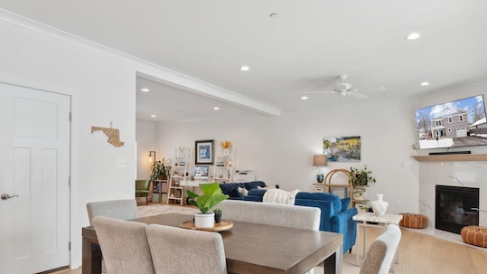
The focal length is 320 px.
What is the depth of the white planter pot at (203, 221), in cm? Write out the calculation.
Edge pixels: (193, 220), (214, 220)
Real size ≈ 13.3 cm
Size in pixels = 214 − 193 = 21 px
Depth = focal length × real size / size in pixels = 320 × 13.3 / 21 = 202.7 cm
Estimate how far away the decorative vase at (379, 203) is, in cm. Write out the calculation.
Edge pixels: (379, 193), (379, 215)
Real size ≈ 26.3 cm
Size in pixels = 215 − 193 = 22 px
Depth = focal length × real size / size in pixels = 320 × 26.3 / 22 = 382.5 cm
